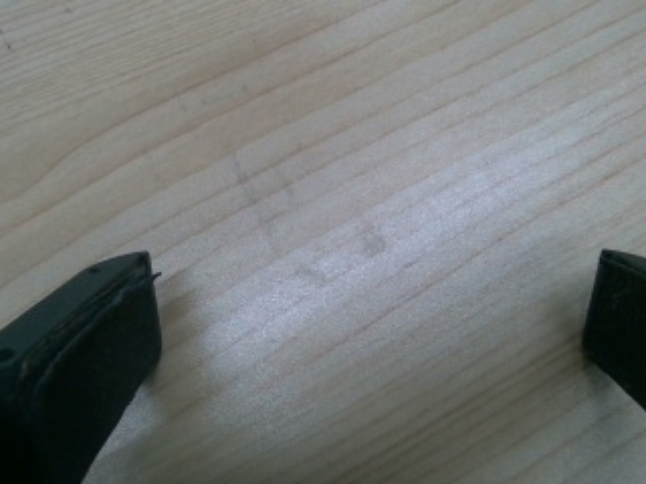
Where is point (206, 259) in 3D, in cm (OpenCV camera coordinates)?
(-2.8, 0.4, 10.6)

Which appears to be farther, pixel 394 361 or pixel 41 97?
pixel 41 97

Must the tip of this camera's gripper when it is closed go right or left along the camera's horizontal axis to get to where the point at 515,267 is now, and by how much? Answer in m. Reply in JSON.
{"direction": "right", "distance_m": 0.036}

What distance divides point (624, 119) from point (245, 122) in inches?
3.94

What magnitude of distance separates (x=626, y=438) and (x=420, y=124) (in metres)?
0.086

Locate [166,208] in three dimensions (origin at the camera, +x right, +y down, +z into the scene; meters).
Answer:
(-0.039, -0.008, 0.110)

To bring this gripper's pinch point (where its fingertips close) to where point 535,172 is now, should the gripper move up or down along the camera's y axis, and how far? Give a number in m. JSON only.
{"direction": "up", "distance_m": 0.025}

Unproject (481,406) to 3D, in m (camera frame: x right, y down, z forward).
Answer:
(0.035, 0.036, 0.095)

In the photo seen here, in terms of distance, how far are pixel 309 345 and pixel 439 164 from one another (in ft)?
0.182

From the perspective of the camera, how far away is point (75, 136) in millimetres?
116

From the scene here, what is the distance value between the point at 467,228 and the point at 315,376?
0.050 m

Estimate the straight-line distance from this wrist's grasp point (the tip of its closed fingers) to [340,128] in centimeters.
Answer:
3.8

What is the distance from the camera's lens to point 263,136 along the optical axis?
115 mm

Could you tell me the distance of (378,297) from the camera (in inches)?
4.04

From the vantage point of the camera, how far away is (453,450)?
0.307 ft

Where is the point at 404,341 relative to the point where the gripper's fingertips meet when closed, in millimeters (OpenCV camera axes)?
(8, 15, -14)

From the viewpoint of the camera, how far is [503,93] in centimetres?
11.7

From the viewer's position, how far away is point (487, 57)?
4.73 inches

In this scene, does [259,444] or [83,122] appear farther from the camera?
[83,122]

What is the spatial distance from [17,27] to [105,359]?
0.369ft

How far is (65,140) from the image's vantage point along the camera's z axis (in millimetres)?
116

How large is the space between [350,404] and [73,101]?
0.107m

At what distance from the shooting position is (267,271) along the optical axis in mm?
105

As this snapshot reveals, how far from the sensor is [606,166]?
11.0cm

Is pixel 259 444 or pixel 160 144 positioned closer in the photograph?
pixel 259 444
